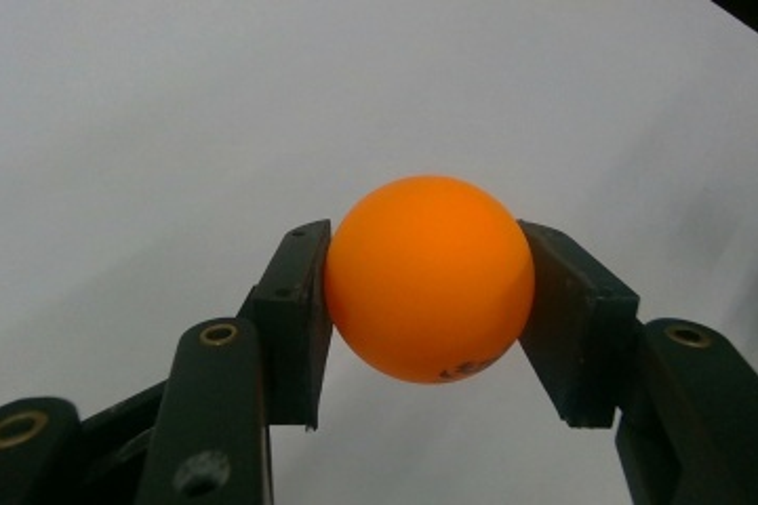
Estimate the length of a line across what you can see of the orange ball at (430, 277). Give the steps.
Physical size ~ 4.0 cm
Edges: (356, 352), (502, 206)
Size in the image = sqrt((502 - 356)**2 + (352 - 206)**2) = 206 px
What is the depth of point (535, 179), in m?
0.233
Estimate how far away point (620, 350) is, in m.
0.075
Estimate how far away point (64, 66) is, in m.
0.198
